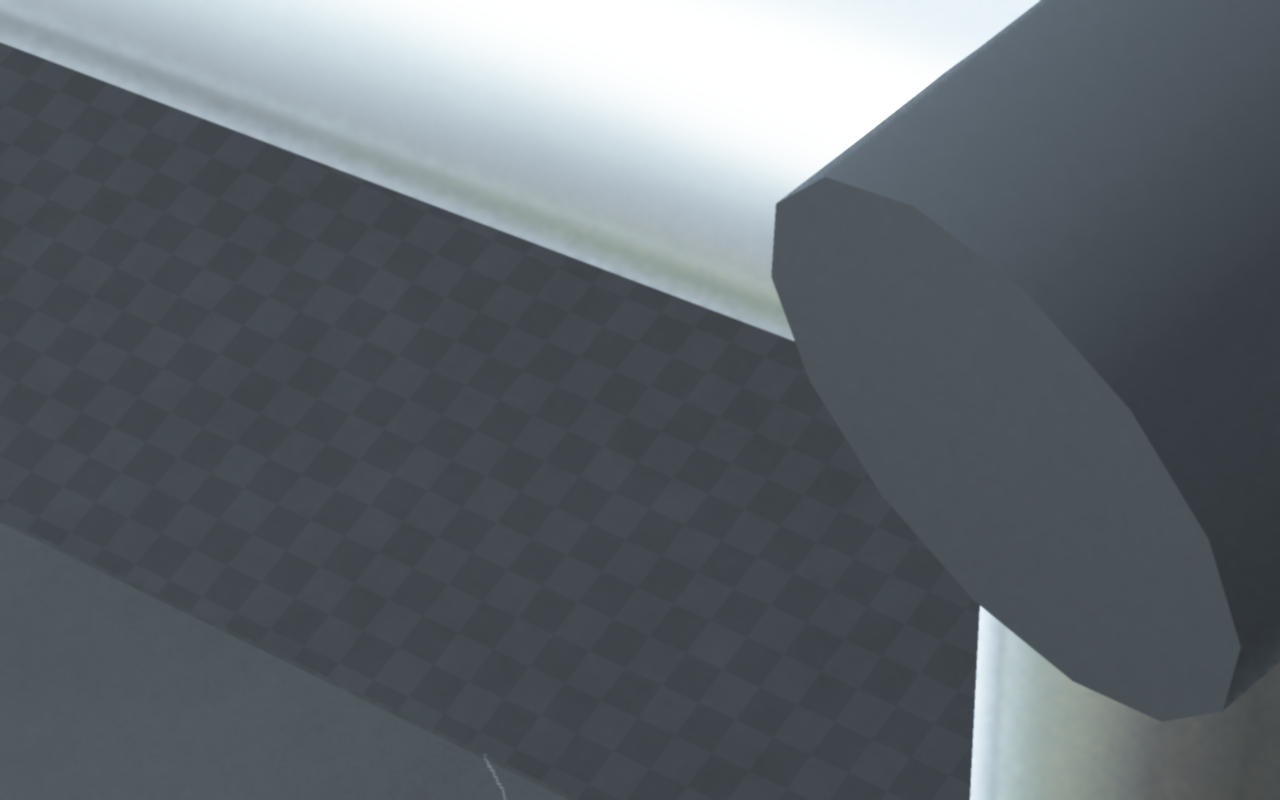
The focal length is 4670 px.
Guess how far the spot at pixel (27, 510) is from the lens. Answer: Roughly 2.2 meters
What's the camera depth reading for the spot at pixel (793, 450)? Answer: Roughly 2.2 meters
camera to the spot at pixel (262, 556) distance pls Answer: Roughly 2.2 meters
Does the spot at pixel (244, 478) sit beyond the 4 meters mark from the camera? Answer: Nope
